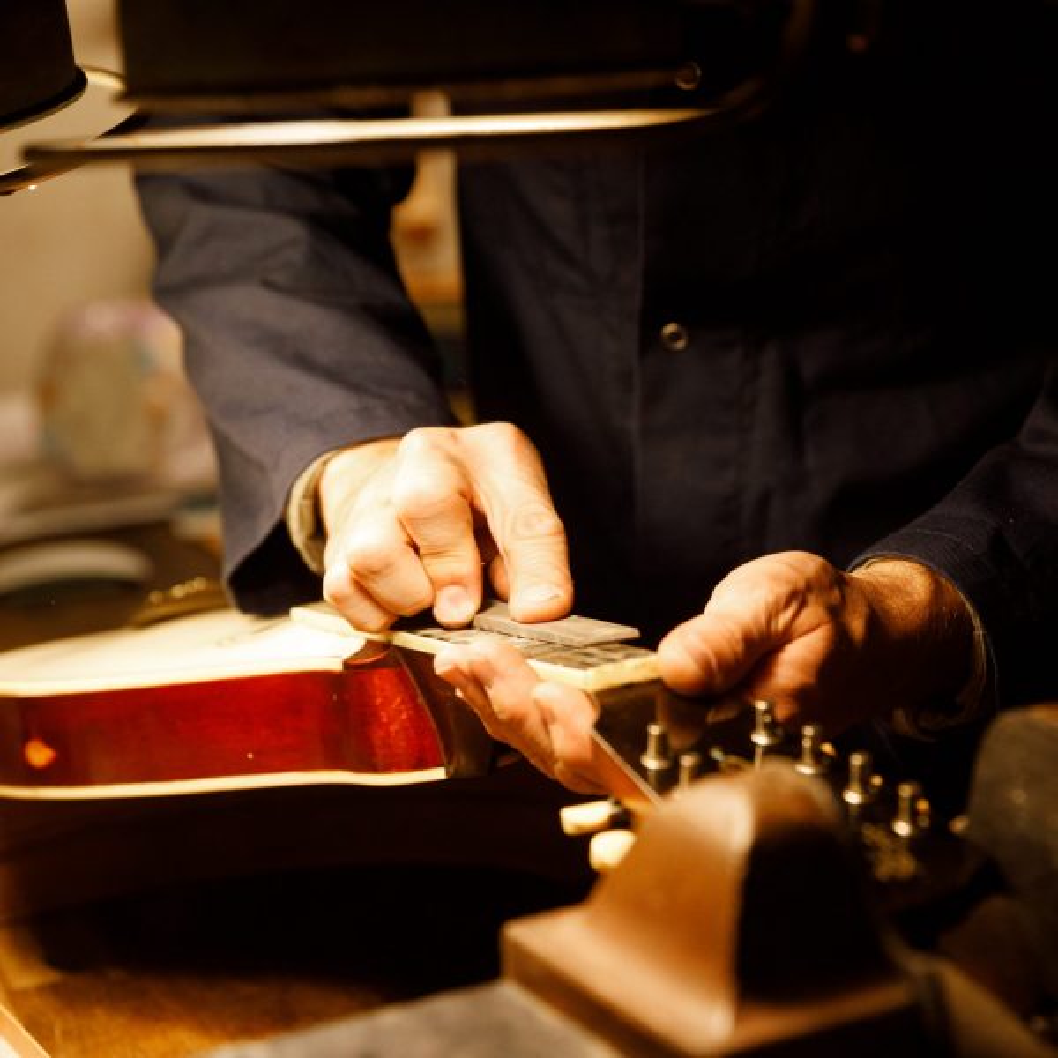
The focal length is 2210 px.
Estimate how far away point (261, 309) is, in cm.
115.4
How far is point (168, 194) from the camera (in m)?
1.216
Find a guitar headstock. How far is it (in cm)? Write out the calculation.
Location: (757, 737)
Edges: (598, 702), (979, 861)
Size in pixels = √((979 - 598)² + (861 - 702)²) = 413 px
Physical size ≈ 13.9 cm
Distance = focal length · physical size / size in pixels = 2210 · 13.9 / 413 = 74.4 cm
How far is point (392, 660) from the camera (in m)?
0.948
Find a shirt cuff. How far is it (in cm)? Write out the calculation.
Location: (967, 695)
Edges: (938, 570), (949, 729)
Size in pixels = √((949 - 938)² + (729 - 570)²) = 159 px
Physical size ≈ 6.9 cm
Distance = focal length · physical size / size in pixels = 2210 · 6.9 / 159 = 95.9 cm
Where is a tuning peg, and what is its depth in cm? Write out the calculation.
Location: (764, 729)
Edges: (759, 762), (766, 700)
Size in pixels = √((766 - 759)² + (762 - 700)²) = 62 px
Physical size ≈ 2.2 cm
Distance = focal length · physical size / size in pixels = 2210 · 2.2 / 62 = 78.4 cm
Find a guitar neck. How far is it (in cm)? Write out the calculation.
Location: (549, 656)
Edges: (291, 614), (655, 663)
Size in pixels = √((655 - 291)² + (663 - 614)²) = 367 px
Physical size ≈ 14.4 cm
Distance = focal length · physical size / size in pixels = 2210 · 14.4 / 367 = 86.7 cm
